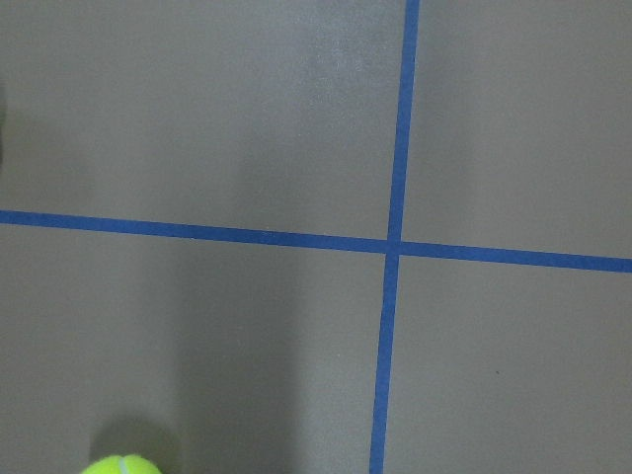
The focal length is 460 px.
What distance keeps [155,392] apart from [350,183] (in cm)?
21.2

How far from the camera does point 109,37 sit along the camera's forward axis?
34.7 cm

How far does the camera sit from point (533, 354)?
12.96 inches

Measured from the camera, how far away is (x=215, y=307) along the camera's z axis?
1.112 ft

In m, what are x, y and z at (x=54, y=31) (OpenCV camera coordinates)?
(-0.201, -0.157, 0.348)

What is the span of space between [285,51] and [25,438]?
13.81 inches

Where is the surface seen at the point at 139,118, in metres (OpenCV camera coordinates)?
(-0.134, -0.088, 0.345)

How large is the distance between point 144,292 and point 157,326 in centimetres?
2.7

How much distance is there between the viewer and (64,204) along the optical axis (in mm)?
345

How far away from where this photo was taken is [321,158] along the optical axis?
339 millimetres

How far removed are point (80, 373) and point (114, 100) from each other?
0.208m

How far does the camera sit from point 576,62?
1.095 feet

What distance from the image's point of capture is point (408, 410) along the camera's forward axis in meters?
0.331

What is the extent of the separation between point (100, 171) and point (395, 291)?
0.240 m

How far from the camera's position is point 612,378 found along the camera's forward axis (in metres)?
0.327

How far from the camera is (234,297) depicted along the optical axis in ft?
1.112

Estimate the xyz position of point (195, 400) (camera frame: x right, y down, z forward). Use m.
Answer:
(-0.090, 0.122, 0.337)

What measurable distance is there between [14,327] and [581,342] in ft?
1.379
